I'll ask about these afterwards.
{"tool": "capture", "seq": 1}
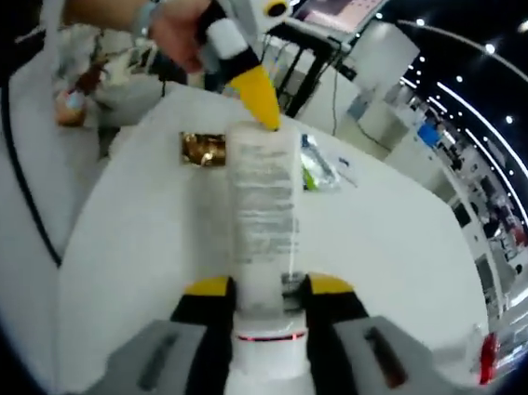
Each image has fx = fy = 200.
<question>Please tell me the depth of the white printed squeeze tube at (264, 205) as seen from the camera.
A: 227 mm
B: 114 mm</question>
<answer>B</answer>
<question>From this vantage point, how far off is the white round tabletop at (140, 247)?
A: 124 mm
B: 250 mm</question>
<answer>A</answer>
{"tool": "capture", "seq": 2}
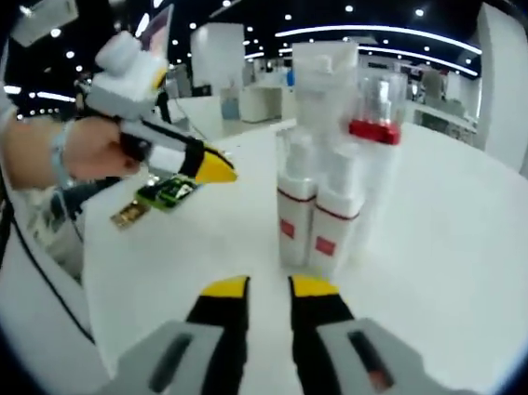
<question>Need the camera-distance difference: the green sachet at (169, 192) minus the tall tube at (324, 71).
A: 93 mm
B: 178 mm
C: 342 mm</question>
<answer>B</answer>
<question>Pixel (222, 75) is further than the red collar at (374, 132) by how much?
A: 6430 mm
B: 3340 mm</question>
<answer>B</answer>
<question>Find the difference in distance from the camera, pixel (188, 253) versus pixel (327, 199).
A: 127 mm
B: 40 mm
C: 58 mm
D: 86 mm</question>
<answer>D</answer>
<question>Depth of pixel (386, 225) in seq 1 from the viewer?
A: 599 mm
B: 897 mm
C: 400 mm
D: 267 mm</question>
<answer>D</answer>
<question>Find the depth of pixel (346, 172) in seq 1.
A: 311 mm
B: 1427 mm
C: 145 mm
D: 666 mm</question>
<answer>A</answer>
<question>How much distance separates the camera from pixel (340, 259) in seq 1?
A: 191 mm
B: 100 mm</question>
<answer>A</answer>
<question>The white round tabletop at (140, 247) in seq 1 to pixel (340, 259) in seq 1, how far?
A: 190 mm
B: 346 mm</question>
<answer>A</answer>
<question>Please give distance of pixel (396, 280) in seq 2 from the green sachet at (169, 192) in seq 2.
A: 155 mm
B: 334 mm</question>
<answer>B</answer>
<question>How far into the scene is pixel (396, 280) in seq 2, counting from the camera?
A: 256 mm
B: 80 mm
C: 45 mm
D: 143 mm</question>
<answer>D</answer>
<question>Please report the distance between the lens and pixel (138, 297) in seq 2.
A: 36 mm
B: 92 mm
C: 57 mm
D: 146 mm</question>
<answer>D</answer>
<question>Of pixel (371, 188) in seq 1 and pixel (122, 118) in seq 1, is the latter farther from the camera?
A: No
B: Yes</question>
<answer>B</answer>
